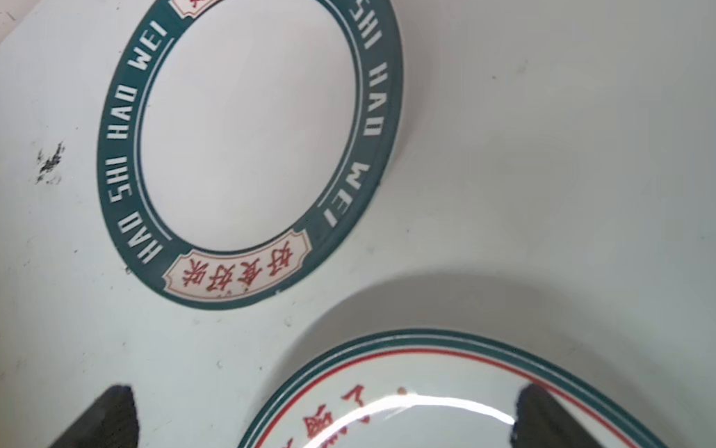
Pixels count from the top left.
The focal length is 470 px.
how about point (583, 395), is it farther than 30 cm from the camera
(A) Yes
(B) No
(B)
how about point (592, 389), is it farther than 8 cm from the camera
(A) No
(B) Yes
(B)
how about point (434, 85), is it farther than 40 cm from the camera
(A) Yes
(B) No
(B)
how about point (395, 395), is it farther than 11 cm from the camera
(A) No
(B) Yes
(B)
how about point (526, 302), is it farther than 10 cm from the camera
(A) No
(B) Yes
(B)
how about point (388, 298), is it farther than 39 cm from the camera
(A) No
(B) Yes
(A)
